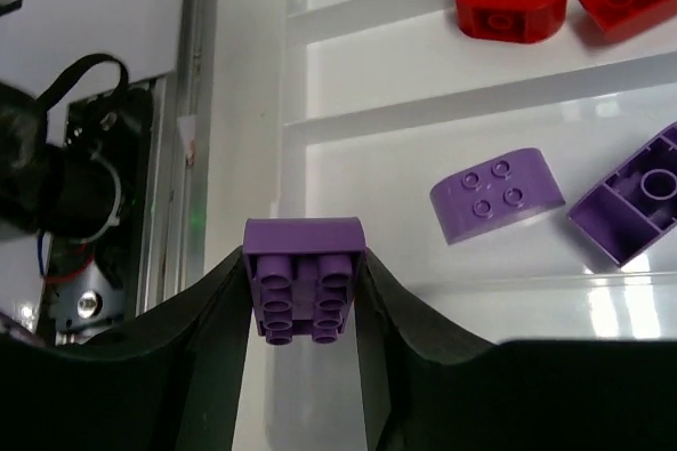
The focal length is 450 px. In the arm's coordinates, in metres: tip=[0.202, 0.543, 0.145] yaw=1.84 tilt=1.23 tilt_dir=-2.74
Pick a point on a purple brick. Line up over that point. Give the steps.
Purple brick: pixel (639, 201)
Spot straight below the gripper: (305, 257)
Offset right in the picture ≈ 0.119 m
Offset up in the picture ≈ 0.032 m
Picture right, in the arm's axes = (cos(yaw), sin(yaw)) = (cos(1.84), sin(1.84)) = (-0.266, 0.964)
Picture up, in the arm's axes = (-sin(yaw), cos(yaw)) = (-0.964, -0.266)
Move = offset right · picture right + offset up · picture up = 0.119 · (-0.266, 0.964) + 0.032 · (-0.964, -0.266) = (-0.063, 0.106) m
Goal = tip + move = (0.202, 0.543) + (-0.063, 0.106) = (0.139, 0.649) m
Length of the move = √((-0.063)² + 0.106²) = 0.123 m
Lined up before moving (within 0.02 m)? 0.123 ≥ 0.02, so no
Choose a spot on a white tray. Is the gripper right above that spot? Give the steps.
White tray: pixel (368, 118)
Spot straight below the gripper: (305, 257)
Offset right in the picture ≈ -0.003 m
Offset up in the picture ≈ 0.105 m
Picture right, in the arm's axes = (cos(yaw), sin(yaw)) = (cos(1.84), sin(1.84)) = (-0.266, 0.964)
Picture up, in the arm's axes = (-sin(yaw), cos(yaw)) = (-0.964, -0.266)
Move = offset right · picture right + offset up · picture up = -0.003 · (-0.266, 0.964) + 0.105 · (-0.964, -0.266) = (-0.100, -0.031) m
Goal = tip + move = (0.202, 0.543) + (-0.100, -0.031) = (0.102, 0.512) m
Length of the move = √((-0.100)² + (-0.031)²) = 0.105 m
Lined up (within 0.02 m)? 0.105 ≥ 0.02, so no
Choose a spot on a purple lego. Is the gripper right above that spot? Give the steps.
Purple lego: pixel (510, 188)
Spot straight below the gripper: (305, 257)
Offset right in the picture ≈ 0.070 m
Offset up in the picture ≈ 0.049 m
Picture right, in the arm's axes = (cos(yaw), sin(yaw)) = (cos(1.84), sin(1.84)) = (-0.266, 0.964)
Picture up, in the arm's axes = (-sin(yaw), cos(yaw)) = (-0.964, -0.266)
Move = offset right · picture right + offset up · picture up = 0.070 · (-0.266, 0.964) + 0.049 · (-0.964, -0.266) = (-0.066, 0.054) m
Goal = tip + move = (0.202, 0.543) + (-0.066, 0.054) = (0.136, 0.597) m
Length of the move = √((-0.066)² + 0.054²) = 0.085 m
Lined up (within 0.02 m)? 0.085 ≥ 0.02, so no
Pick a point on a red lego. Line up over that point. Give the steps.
Red lego: pixel (498, 7)
Spot straight below the gripper: (305, 257)
Offset right in the picture ≈ 0.075 m
Offset up in the picture ≈ 0.149 m
Picture right, in the arm's axes = (cos(yaw), sin(yaw)) = (cos(1.84), sin(1.84)) = (-0.266, 0.964)
Picture up, in the arm's axes = (-sin(yaw), cos(yaw)) = (-0.964, -0.266)
Move = offset right · picture right + offset up · picture up = 0.075 · (-0.266, 0.964) + 0.149 · (-0.964, -0.266) = (-0.164, 0.033) m
Goal = tip + move = (0.202, 0.543) + (-0.164, 0.033) = (0.038, 0.576) m
Length of the move = √((-0.164)² + 0.033²) = 0.167 m
Lined up before moving (within 0.02 m)? 0.167 ≥ 0.02, so no
